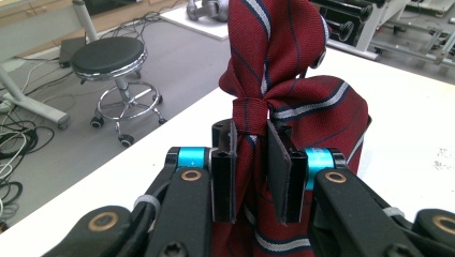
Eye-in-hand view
Input: Is the knot more than 24 millimetres in width?
[a] Yes
[b] No
Output: [b]
Input: From what you can see on screen, is the knot up or down from the cloth located at (278, 29)?
[a] up
[b] down
Output: [b]
